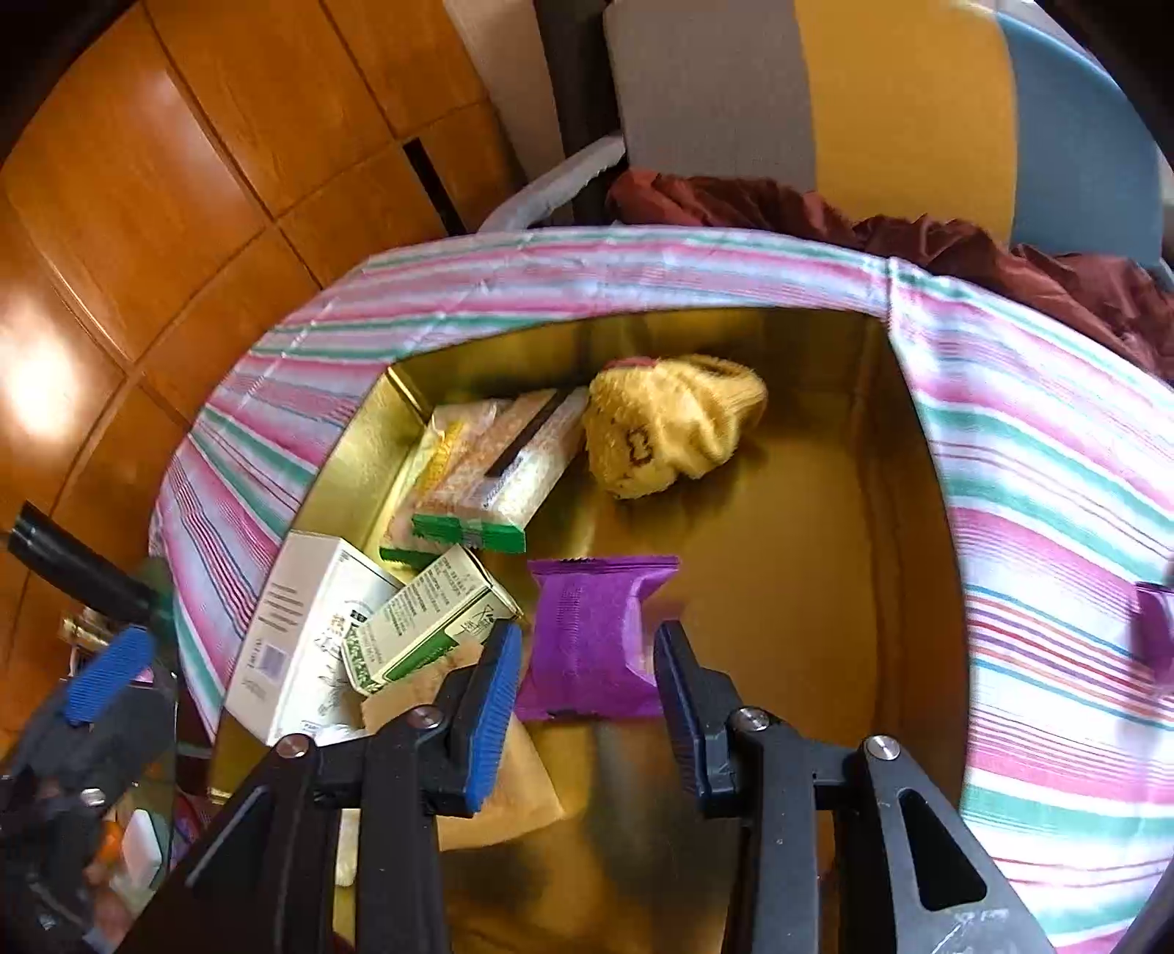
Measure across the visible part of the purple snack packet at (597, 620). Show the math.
Actual size ≈ 5.3 cm
Endpoints: (594, 717), (599, 557)
Apparent size = sqrt((599 - 594)^2 + (717 - 557)^2) = 160 px
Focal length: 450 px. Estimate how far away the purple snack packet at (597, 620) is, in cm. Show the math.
Distance = focal length * actual size / apparent size = 450 * 5.3 / 160 = 14.9 cm
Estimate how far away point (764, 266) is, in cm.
27.0
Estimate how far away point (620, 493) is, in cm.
18.6
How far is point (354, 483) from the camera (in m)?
0.23
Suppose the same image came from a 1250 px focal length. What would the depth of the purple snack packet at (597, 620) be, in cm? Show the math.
Distance = focal length * actual size / apparent size = 1250 * 5.3 / 160 = 41.4 cm
